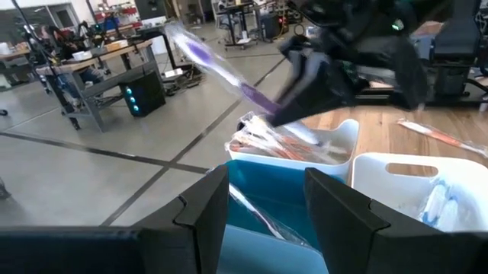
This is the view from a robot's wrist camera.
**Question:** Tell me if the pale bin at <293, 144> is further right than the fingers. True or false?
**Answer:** true

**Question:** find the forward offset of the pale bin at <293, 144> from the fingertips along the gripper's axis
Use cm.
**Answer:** 29.8

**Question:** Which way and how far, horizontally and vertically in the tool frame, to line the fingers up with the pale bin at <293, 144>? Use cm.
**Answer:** right by 7.2 and down by 9.9

